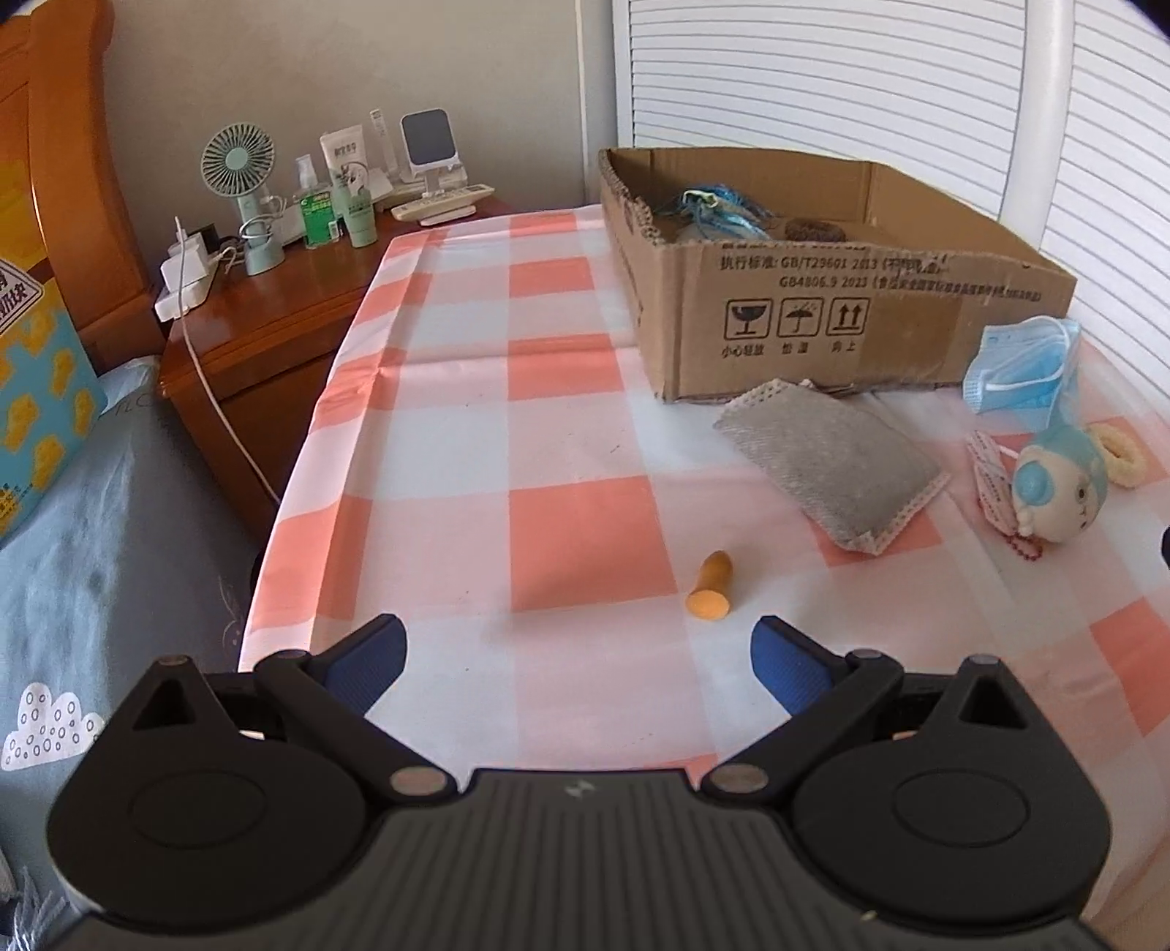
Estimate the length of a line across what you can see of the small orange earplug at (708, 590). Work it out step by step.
Actual size ≈ 2.1 cm
Edges: (707, 620), (711, 555)
Size in the image = √((711 - 707)² + (620 - 555)²) = 65 px
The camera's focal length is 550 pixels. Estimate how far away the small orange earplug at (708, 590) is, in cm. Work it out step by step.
Depth = focal length × actual size / size in the image = 550 × 2.1 / 65 = 17.8 cm
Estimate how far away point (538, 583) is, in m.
0.182
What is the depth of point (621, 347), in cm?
27.6
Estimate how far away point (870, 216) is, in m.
0.393
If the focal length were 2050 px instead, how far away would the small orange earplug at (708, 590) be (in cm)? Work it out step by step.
Depth = focal length × actual size / size in the image = 2050 × 2.1 / 65 = 66.2 cm
